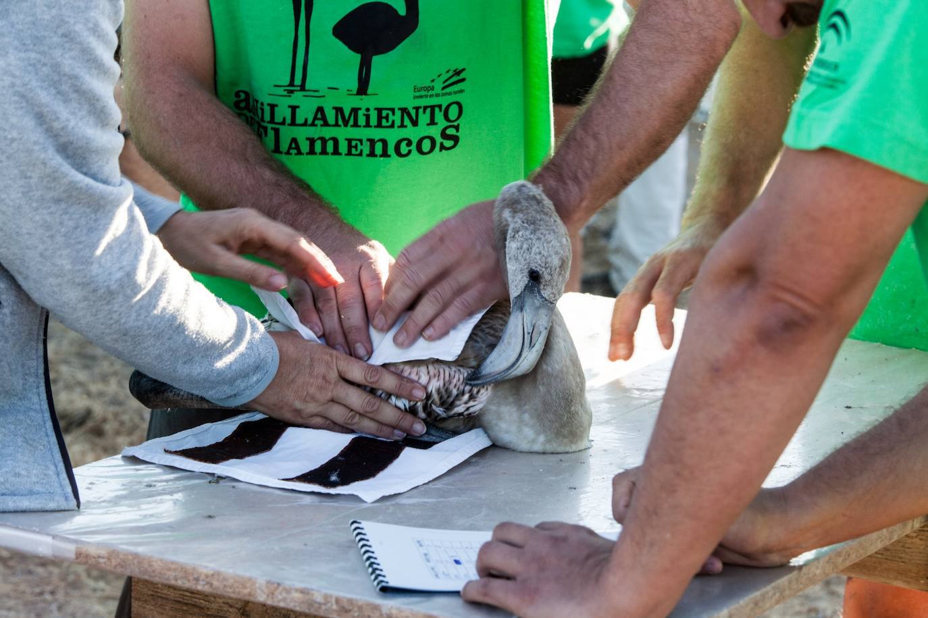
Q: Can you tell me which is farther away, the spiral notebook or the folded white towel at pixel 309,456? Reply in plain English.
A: The folded white towel, by depth.
